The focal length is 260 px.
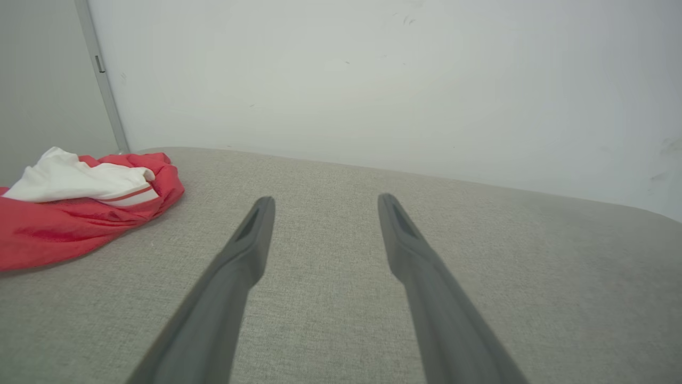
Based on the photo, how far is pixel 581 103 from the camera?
0.561 meters

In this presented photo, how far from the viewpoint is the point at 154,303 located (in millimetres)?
210

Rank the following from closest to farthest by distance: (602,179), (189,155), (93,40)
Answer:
1. (189,155)
2. (93,40)
3. (602,179)

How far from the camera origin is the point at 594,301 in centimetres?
26.0

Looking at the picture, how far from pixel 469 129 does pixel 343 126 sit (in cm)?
29.5

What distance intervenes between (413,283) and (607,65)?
0.768 m

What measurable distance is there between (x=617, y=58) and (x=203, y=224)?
33.04 inches

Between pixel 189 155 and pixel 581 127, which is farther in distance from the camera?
pixel 581 127

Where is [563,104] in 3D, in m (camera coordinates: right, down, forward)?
(0.505, -0.182, 0.564)

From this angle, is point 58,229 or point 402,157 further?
point 402,157

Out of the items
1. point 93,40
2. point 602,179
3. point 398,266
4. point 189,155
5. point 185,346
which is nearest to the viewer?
point 185,346

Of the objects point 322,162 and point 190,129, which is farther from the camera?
point 190,129

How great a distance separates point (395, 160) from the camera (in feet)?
2.134

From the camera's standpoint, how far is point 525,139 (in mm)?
606

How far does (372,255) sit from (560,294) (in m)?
0.202

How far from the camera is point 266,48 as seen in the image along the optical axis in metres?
0.547

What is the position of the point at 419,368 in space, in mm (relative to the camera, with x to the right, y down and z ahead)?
(60, 138, 192)

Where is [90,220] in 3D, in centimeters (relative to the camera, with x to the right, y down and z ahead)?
(-24.3, 3.4, 24.6)

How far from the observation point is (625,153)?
60.9 cm

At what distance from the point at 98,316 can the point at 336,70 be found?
53.9 centimetres

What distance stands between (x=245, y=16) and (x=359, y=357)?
609 millimetres

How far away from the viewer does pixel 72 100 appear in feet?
1.691

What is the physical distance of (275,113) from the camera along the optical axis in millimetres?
614
